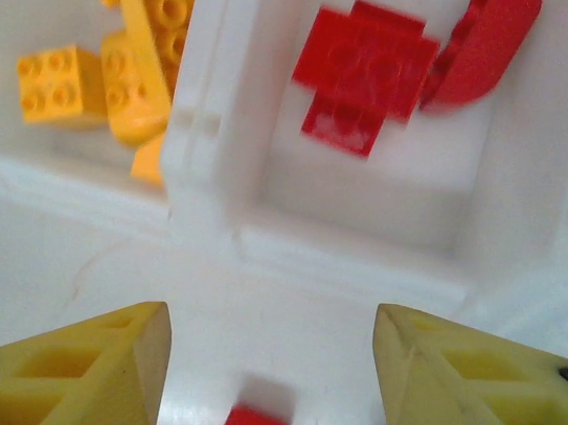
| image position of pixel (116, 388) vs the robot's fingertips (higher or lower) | lower |
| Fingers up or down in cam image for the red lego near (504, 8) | up |
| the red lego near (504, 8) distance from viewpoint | 0.16m |
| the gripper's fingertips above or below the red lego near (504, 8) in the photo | below |
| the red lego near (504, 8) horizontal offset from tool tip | 0.09m to the right |
